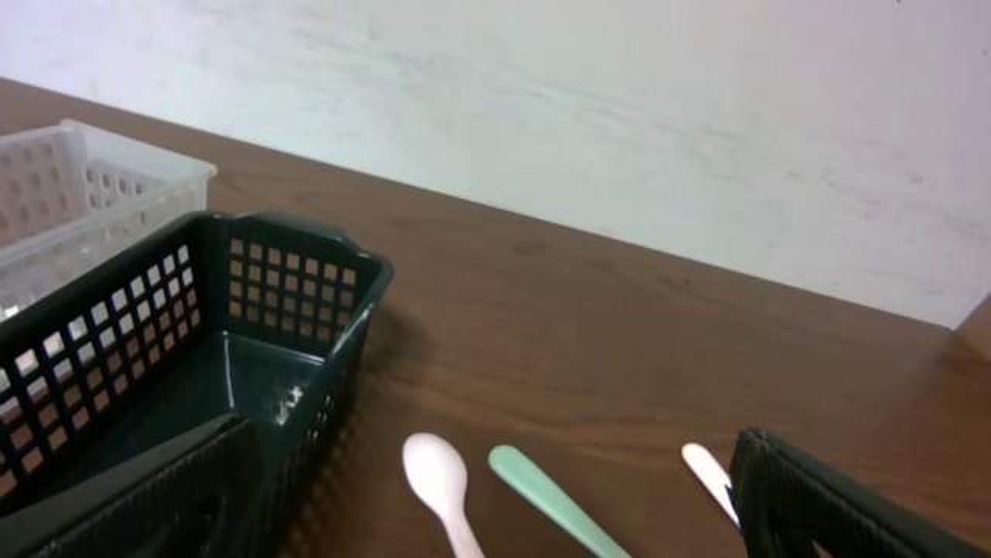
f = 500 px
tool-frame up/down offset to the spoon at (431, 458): down: 5.7 inches
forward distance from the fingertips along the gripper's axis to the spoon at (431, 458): 5.9 inches
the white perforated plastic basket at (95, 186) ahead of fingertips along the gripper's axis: 10.9 inches
